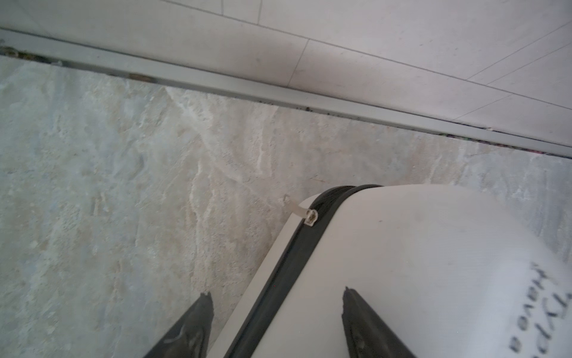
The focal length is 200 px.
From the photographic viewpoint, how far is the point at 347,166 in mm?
308

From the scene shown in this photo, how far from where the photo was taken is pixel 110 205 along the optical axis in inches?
9.09

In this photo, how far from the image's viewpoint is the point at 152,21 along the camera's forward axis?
9.39 inches

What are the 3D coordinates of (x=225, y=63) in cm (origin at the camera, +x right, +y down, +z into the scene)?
(-7.2, -16.4, 27.9)

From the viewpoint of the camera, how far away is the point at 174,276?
0.243 meters

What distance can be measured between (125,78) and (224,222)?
0.201 meters

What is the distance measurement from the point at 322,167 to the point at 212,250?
186mm

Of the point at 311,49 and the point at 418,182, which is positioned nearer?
the point at 311,49

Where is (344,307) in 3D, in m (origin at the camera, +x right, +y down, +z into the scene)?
(0.030, 0.048, 0.088)

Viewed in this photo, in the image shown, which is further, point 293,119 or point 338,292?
point 293,119

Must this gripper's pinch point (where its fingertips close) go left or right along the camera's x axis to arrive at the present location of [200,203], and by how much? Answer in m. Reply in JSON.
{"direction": "left", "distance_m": 0.095}

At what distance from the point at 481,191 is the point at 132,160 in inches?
23.07

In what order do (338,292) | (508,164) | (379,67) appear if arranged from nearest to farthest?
(338,292) → (379,67) → (508,164)

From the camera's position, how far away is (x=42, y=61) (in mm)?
223

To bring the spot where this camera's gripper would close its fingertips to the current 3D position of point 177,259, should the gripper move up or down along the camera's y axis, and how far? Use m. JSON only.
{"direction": "down", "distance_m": 0.028}

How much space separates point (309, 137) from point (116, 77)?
25.1 cm

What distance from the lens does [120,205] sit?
233mm

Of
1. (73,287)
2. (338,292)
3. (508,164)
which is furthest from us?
(508,164)

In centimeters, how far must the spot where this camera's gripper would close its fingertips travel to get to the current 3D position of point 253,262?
17.8

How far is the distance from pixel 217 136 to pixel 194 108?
4.3cm

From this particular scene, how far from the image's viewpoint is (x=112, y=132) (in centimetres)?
23.4

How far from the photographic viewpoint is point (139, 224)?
9.33 inches

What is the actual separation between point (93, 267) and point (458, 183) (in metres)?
0.570

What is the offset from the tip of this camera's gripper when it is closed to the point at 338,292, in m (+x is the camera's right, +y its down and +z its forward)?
(0.047, 0.021, 0.056)

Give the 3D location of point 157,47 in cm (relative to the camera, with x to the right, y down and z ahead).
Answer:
(-14.7, -16.4, 24.7)

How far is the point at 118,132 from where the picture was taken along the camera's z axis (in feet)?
0.773

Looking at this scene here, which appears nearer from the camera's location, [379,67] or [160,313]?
[160,313]
